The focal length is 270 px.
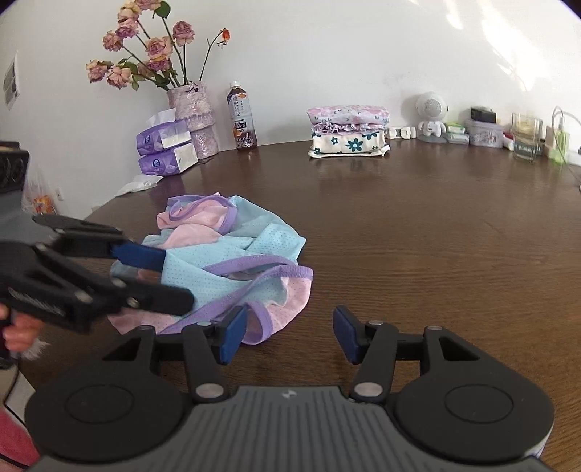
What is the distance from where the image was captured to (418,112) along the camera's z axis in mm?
598

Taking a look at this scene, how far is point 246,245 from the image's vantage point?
0.791 ft

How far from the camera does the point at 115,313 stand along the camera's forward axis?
0.123 metres

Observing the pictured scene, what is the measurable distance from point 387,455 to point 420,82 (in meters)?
0.801

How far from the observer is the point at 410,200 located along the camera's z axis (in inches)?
13.14

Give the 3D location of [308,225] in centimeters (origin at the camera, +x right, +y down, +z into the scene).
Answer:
(2.1, -2.3, 31.6)

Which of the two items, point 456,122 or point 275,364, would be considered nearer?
point 275,364

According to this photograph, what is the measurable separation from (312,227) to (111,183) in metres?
1.219

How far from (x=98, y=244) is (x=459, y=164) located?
566 mm

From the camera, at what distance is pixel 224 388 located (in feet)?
0.188

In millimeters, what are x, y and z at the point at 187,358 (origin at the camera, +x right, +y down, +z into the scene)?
(-30, 34, 72)

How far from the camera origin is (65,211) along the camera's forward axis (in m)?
1.345

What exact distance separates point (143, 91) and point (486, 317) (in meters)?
1.141

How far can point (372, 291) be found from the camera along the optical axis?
20.9cm

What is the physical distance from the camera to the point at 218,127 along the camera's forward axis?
2.614 ft

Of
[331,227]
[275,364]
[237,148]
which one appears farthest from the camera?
[237,148]

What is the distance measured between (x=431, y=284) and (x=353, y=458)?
197 mm

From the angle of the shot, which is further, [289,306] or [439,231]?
[439,231]

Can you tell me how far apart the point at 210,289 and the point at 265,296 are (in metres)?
0.042

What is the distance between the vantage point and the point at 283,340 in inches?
7.19

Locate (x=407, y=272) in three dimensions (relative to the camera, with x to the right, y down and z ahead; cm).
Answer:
(10.1, 2.4, 21.9)

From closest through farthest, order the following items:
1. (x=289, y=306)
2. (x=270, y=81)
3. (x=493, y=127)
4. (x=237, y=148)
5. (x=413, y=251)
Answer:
(x=289, y=306)
(x=413, y=251)
(x=493, y=127)
(x=270, y=81)
(x=237, y=148)

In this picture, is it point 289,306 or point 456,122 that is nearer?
point 289,306
